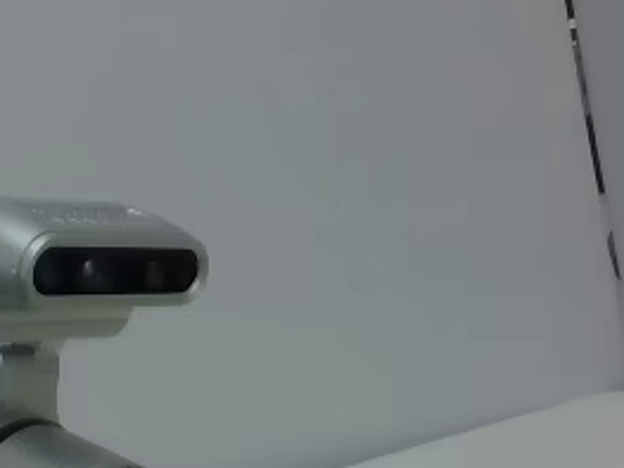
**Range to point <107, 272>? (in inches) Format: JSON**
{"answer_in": 18.2}

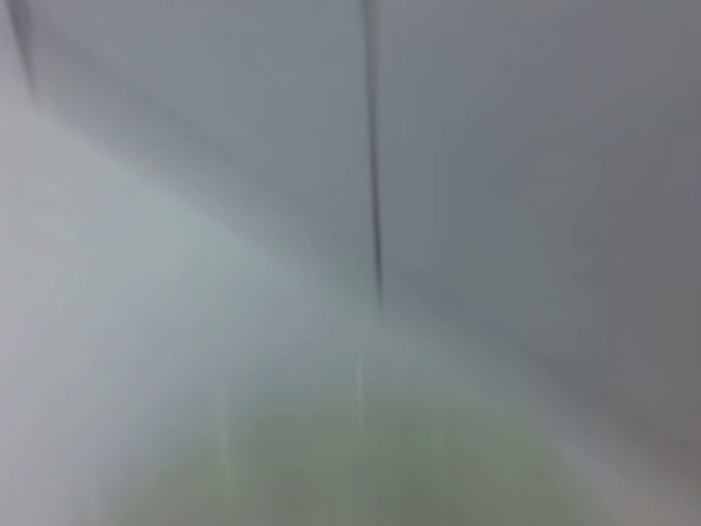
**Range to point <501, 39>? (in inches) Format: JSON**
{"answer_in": 16.9}

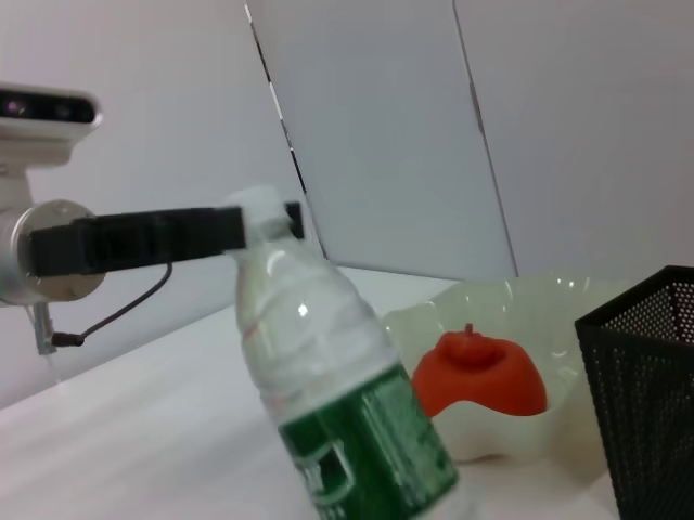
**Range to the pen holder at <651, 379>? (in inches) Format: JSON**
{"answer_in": 10.9}

